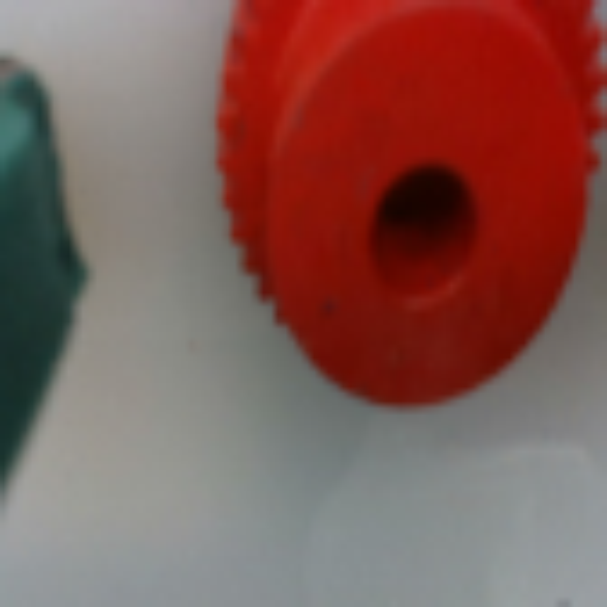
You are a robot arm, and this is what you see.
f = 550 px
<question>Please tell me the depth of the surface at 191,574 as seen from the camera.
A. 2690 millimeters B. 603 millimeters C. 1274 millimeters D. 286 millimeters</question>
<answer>D.</answer>
